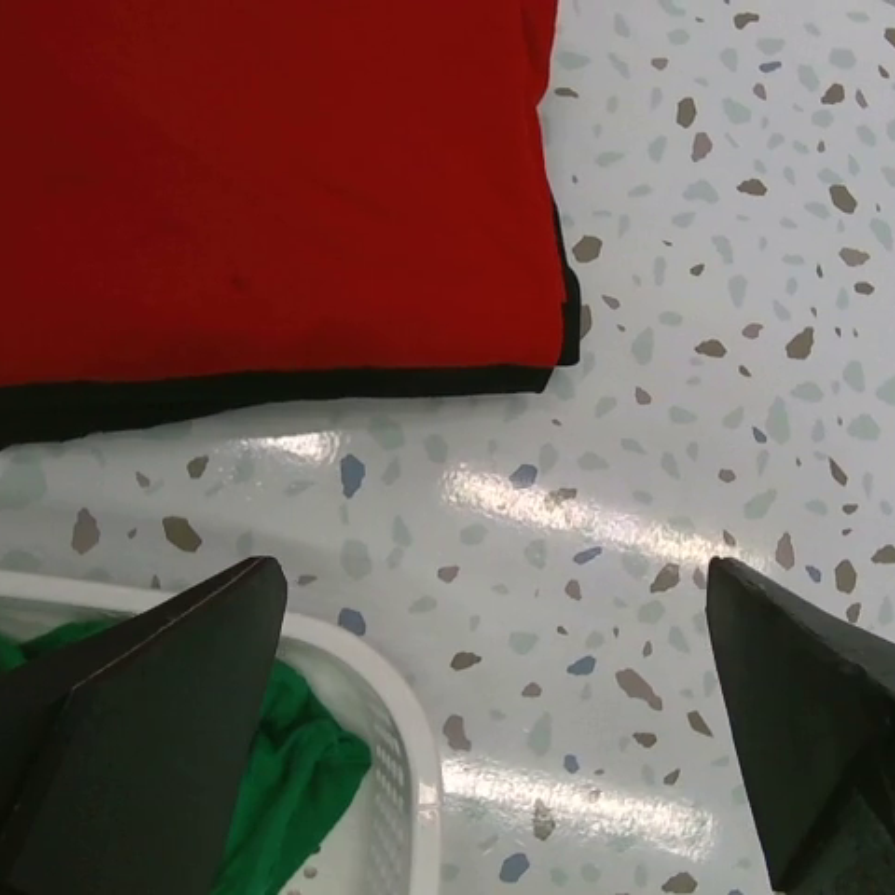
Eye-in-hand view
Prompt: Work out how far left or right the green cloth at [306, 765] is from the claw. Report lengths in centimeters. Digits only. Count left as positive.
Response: +8.8

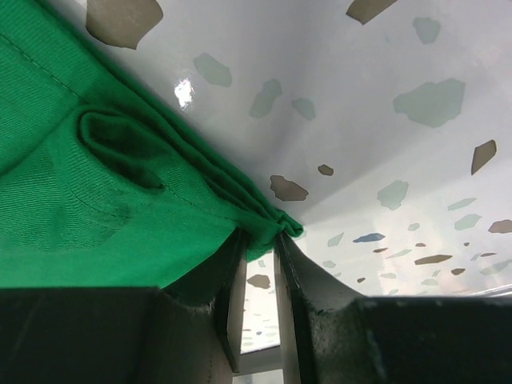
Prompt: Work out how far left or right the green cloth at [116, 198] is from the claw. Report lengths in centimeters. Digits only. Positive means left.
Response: +4.7

